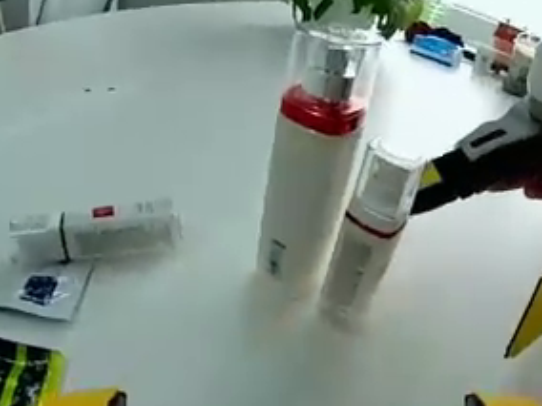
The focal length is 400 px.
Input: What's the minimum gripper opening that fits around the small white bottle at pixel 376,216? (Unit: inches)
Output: Around 1.2 in.
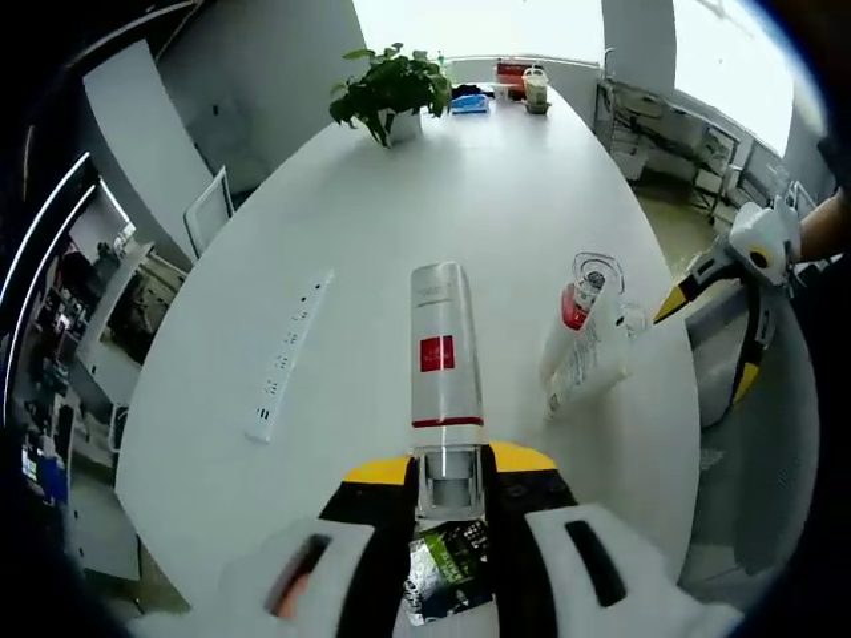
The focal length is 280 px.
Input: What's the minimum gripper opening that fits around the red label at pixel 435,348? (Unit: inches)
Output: Around 0.6 in.
